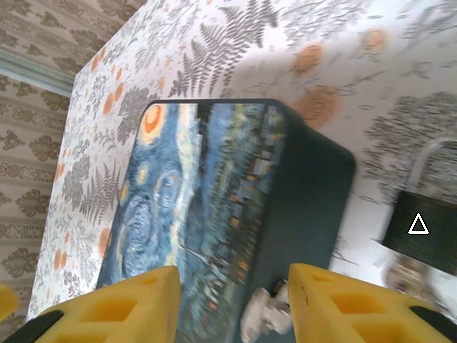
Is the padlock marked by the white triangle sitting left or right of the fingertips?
right
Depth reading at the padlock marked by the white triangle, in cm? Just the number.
12.2
